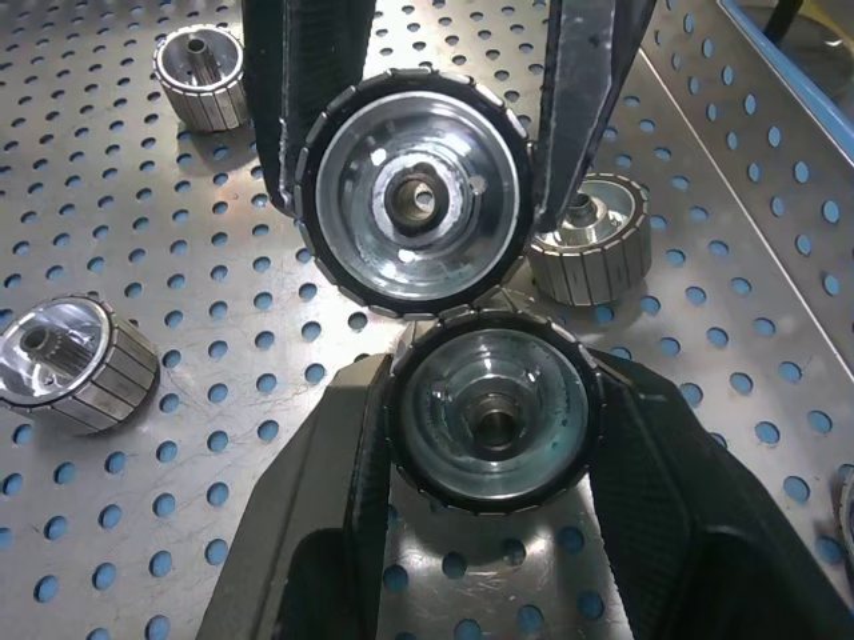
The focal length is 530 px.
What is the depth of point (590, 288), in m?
0.145
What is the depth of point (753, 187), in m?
0.163
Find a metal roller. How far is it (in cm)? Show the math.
Location: (78, 367)
Endpoints: (51, 426), (101, 301)
Span in pixels = √((101 − 51)² + (426 − 301)²) = 135 px
Real span ≈ 3.4 cm
Distance from the camera = focal length × real span / span in pixels = 530 × 3.4 / 135 = 13.3 cm
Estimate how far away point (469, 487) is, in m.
0.091
